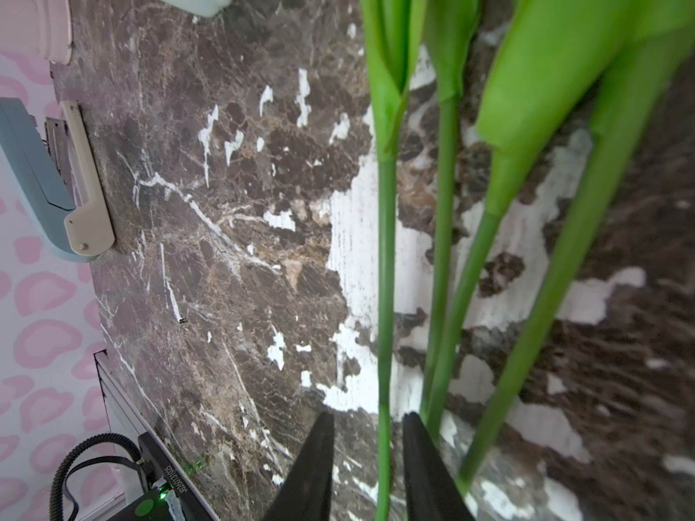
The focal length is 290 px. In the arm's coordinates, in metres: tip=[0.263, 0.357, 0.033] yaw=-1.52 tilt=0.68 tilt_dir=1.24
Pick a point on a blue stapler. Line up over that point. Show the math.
Blue stapler: at (54, 176)
Going straight down, the gripper lands at: (403, 390)
Offset right in the picture ≈ -0.362 m
Offset up in the picture ≈ 0.083 m
Picture right, in the arm's axes = (cos(yaw), sin(yaw)) = (cos(-1.52), sin(-1.52)) = (0.051, -0.999)
Picture up, in the arm's axes = (-sin(yaw), cos(yaw)) = (0.999, 0.051)
Move = offset right · picture right + offset up · picture up = -0.362 · (0.051, -0.999) + 0.083 · (0.999, 0.051) = (0.064, 0.366) m
Target = tip + move = (0.263, 0.357) + (0.064, 0.366) = (0.327, 0.723) m
Distance to move = √(0.064² + 0.366²) = 0.372 m
Lined up before moving (within 0.02 m)? 0.372 ≥ 0.02, so no
